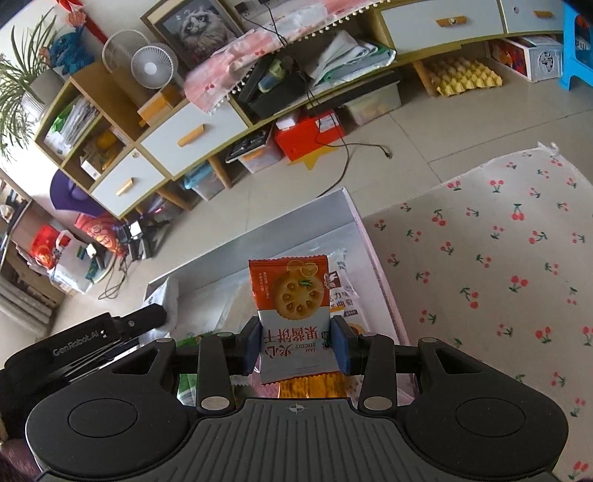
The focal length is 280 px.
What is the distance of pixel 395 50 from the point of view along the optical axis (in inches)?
25.01

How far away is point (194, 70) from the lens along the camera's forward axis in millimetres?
769

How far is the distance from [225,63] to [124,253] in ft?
3.582

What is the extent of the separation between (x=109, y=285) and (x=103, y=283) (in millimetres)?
122

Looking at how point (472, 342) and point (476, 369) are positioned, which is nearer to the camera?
point (476, 369)

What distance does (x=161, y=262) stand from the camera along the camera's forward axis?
1.077 meters

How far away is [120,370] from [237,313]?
0.156m

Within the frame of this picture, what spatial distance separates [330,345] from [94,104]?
1.073 m

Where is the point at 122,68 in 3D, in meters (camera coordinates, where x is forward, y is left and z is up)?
(0.703, 0.656, 0.706)

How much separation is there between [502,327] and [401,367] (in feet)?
0.423

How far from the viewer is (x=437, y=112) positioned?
0.761 metres

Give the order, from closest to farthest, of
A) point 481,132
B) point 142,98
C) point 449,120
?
point 481,132, point 449,120, point 142,98

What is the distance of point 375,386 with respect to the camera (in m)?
0.064

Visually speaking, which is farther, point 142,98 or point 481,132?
point 142,98

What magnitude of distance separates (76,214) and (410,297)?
6.031 feet

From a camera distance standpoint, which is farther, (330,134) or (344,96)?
(330,134)

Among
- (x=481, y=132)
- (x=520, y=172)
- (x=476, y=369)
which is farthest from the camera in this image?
(x=481, y=132)

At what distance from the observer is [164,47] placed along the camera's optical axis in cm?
66.4

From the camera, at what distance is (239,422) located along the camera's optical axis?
0.166ft

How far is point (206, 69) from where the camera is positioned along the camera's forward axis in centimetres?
71.9

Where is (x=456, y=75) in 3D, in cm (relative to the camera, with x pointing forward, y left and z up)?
(75.7, -60.6, 68.8)

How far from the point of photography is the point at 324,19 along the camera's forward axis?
0.582 metres

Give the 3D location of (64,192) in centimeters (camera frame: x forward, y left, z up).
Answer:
(95.6, 112.7, 30.9)
